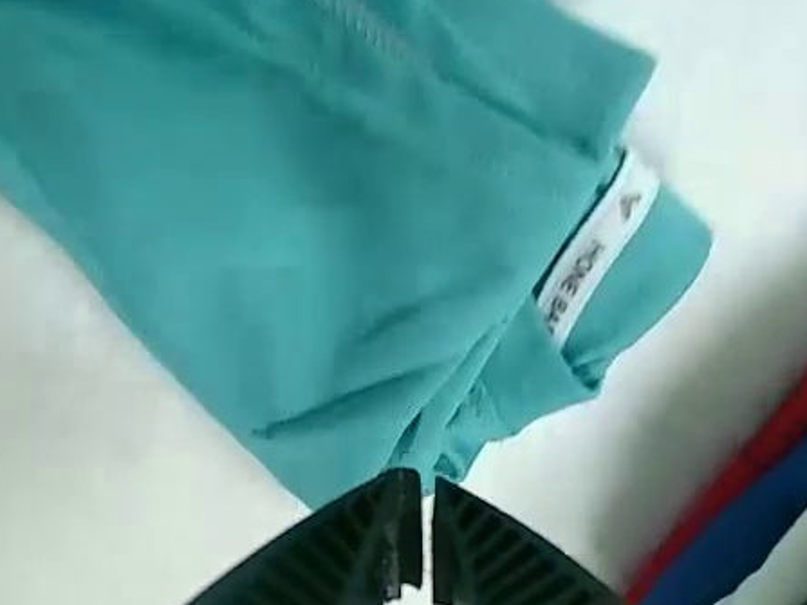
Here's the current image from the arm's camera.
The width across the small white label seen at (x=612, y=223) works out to eleven millimetres.
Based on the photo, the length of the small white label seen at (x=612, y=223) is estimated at forty-three millimetres.
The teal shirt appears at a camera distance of one hundred eighty-five millimetres.
